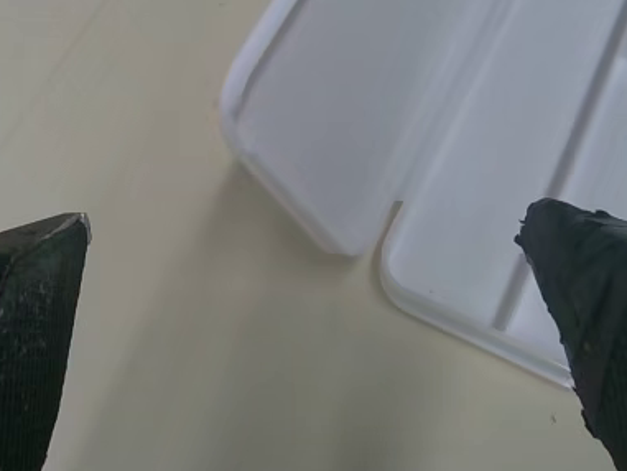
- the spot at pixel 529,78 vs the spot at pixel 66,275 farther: the spot at pixel 529,78
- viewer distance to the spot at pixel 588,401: 0.090 m
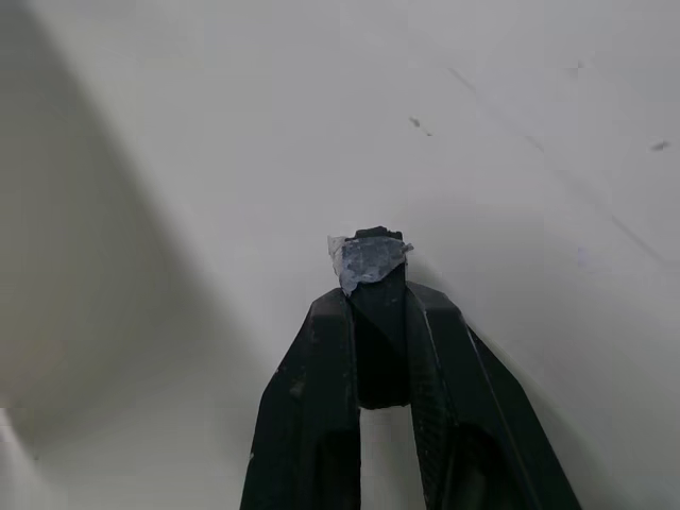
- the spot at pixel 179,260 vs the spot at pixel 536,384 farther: the spot at pixel 179,260
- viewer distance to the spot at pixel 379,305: 0.087 m
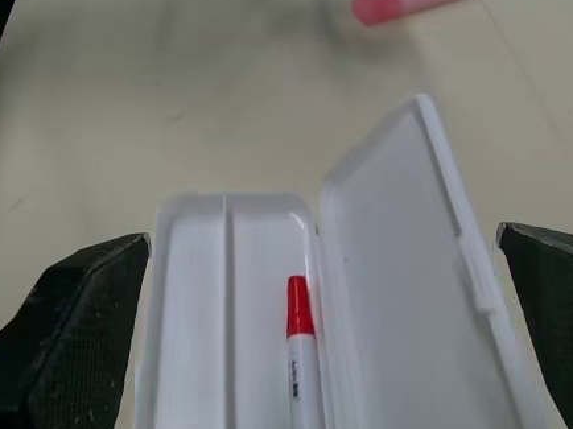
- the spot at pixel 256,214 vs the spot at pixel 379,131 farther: the spot at pixel 256,214
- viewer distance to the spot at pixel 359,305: 0.240 m
